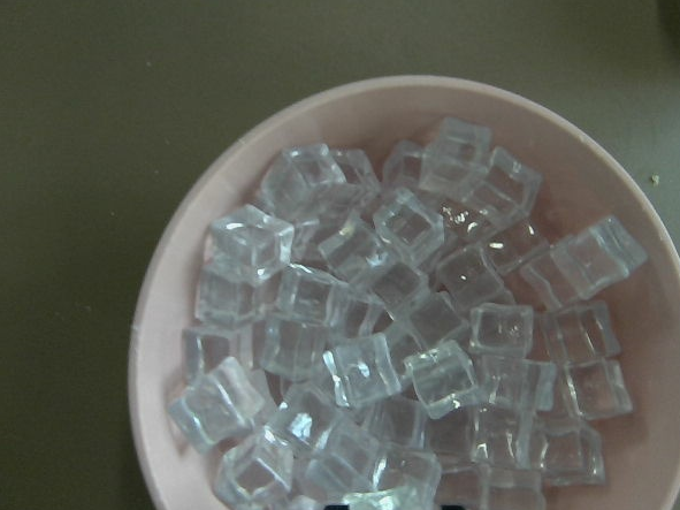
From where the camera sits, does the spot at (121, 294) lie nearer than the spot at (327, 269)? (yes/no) No.
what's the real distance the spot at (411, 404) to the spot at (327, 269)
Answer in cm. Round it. About 7 centimetres, straight-line.
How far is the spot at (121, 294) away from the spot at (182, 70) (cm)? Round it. It comes to 13 centimetres.
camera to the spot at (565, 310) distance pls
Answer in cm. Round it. The camera is 25 centimetres from the spot at (565, 310).
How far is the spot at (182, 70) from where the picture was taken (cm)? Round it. The depth is 30 centimetres.
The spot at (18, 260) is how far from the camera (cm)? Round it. The depth is 28 centimetres.
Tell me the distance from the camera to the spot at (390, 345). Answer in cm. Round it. It's about 25 centimetres away.
